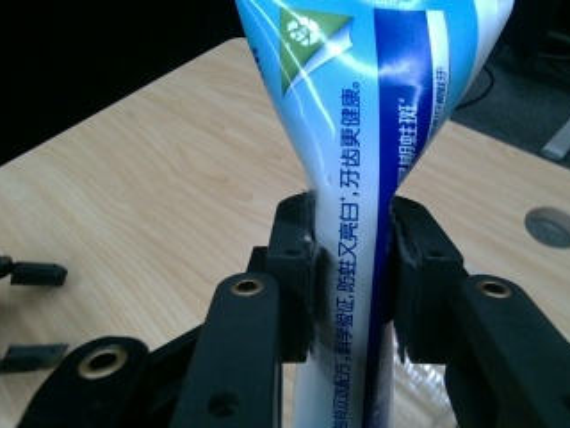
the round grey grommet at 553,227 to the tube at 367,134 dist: 15 inches
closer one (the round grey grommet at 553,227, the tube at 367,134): the tube
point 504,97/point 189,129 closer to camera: point 189,129
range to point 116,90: 33 inches
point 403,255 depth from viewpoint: 3 inches
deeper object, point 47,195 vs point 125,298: point 47,195
